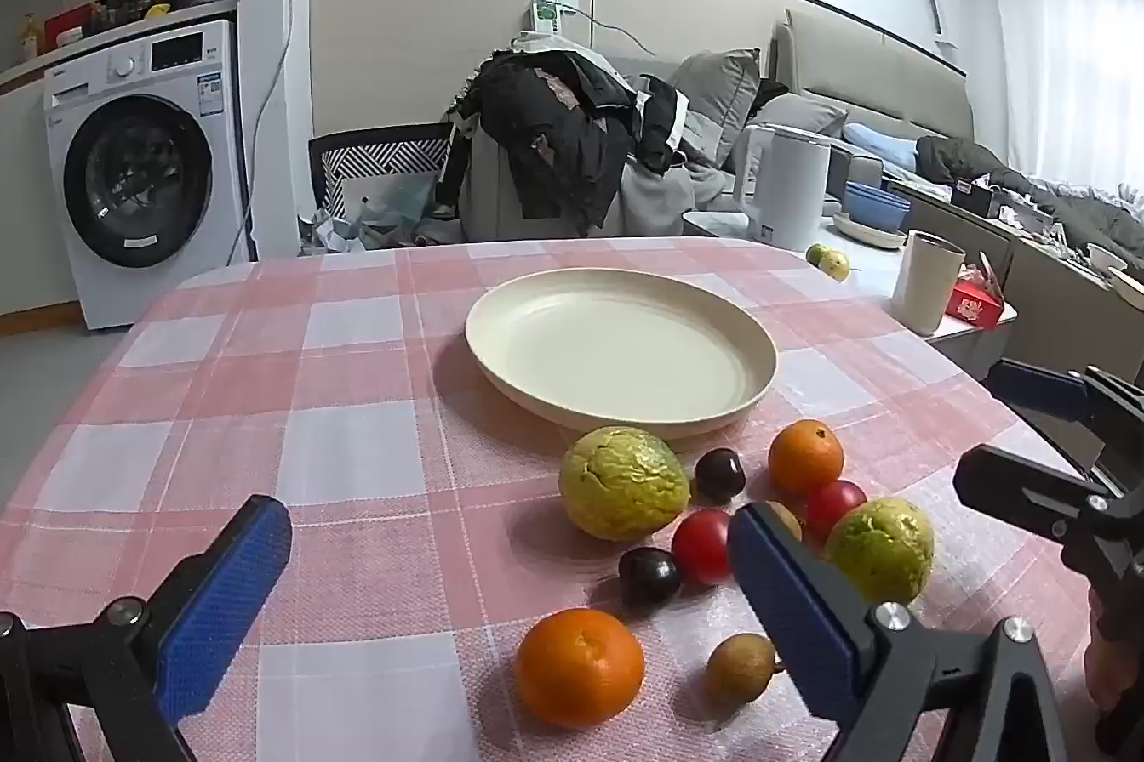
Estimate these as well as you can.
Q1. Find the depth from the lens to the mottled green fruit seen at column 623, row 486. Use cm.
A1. roughly 18.8 cm

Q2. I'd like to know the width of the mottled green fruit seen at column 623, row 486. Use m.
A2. roughly 0.048 m

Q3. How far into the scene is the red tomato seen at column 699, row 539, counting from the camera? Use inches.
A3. roughly 7.1 in

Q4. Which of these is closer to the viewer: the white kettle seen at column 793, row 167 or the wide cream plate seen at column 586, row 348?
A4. the wide cream plate

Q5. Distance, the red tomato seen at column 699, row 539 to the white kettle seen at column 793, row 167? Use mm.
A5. roughly 845 mm

